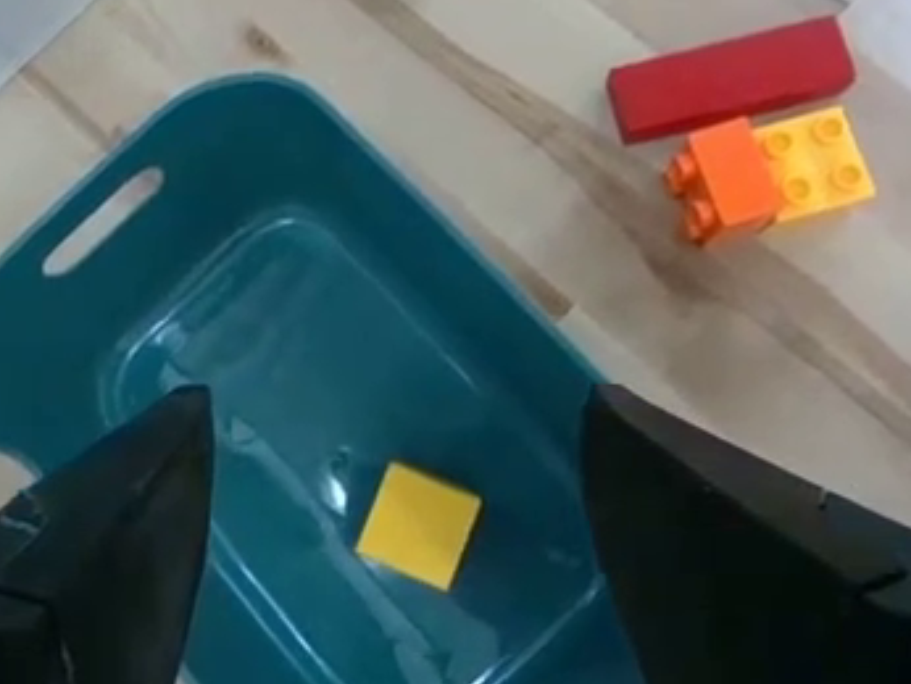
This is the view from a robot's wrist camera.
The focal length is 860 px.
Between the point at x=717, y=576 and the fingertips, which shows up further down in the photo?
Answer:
the point at x=717, y=576
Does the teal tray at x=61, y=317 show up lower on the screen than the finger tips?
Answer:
no
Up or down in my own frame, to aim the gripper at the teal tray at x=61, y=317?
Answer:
down
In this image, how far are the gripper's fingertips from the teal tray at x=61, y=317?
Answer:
0.198 m
